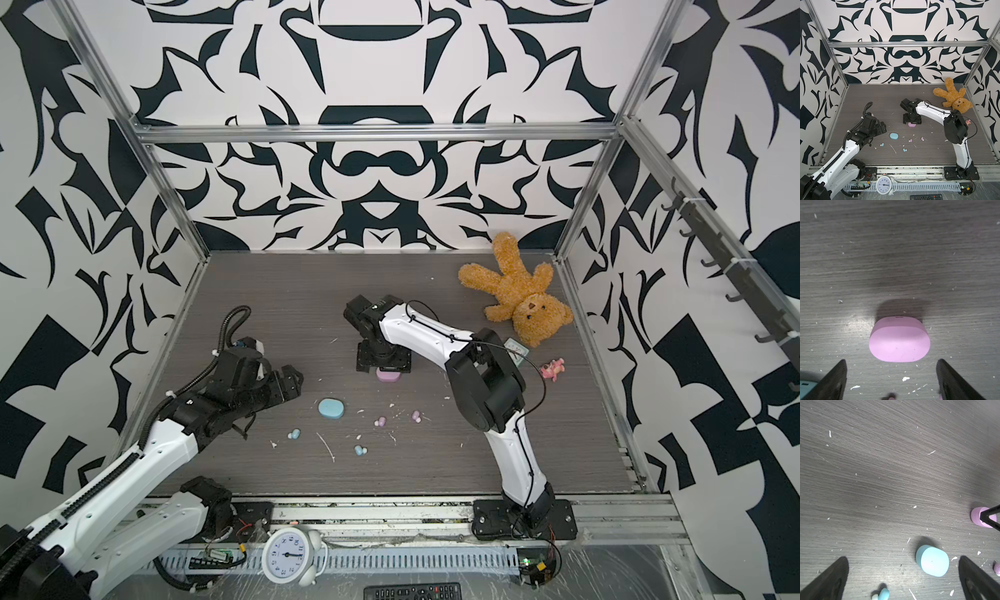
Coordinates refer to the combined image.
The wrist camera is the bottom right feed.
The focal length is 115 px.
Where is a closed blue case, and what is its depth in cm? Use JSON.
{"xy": [932, 561], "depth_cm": 18.7}
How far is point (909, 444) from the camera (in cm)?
22.6
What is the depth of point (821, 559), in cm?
15.4
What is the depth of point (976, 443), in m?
0.306
